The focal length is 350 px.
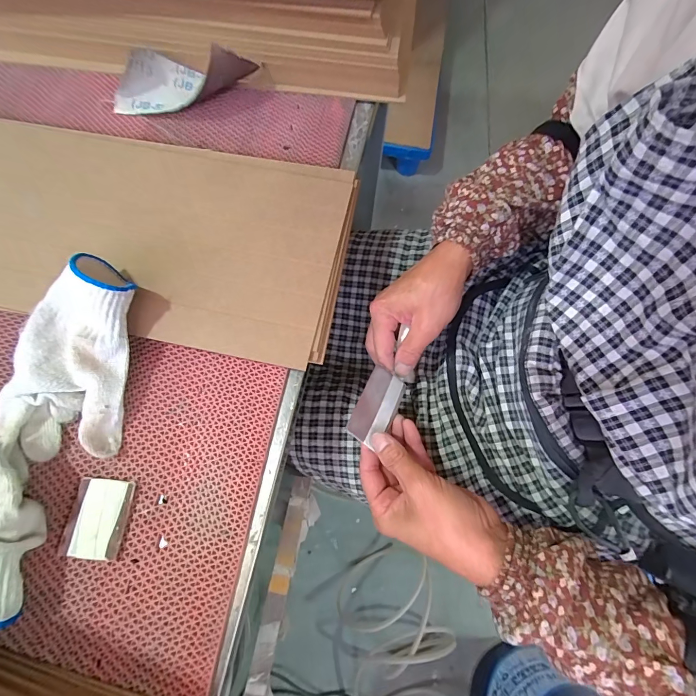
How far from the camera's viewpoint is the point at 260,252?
33.8cm

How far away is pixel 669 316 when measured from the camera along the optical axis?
0.697ft

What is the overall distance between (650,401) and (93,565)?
1.372ft

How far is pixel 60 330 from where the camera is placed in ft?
0.94

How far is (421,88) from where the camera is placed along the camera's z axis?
3.930 feet

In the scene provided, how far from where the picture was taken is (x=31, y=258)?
0.33 meters

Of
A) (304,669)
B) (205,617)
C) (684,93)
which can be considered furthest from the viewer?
(304,669)

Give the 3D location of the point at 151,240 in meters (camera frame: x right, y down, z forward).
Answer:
(-0.190, -0.104, 0.341)

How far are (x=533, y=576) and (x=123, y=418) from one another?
1.125 feet

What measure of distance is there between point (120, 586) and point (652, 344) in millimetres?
419

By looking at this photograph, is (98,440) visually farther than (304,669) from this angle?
No

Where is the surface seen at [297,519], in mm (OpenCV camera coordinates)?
(-108, 365, 752)

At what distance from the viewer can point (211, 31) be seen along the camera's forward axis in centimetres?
38.3

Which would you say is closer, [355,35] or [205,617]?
[205,617]

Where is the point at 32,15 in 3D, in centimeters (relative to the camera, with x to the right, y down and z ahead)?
(-33.5, -35.4, 37.5)

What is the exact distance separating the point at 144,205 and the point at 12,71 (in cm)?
28.2

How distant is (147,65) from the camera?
15.61 inches

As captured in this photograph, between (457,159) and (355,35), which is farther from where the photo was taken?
(457,159)

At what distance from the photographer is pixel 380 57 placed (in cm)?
38.2

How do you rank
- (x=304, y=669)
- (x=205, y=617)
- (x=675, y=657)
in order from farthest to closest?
(x=304, y=669) > (x=205, y=617) > (x=675, y=657)

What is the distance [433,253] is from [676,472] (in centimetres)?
23.4

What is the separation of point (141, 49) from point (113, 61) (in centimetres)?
4.4

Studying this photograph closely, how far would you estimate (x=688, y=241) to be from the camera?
20.1 centimetres
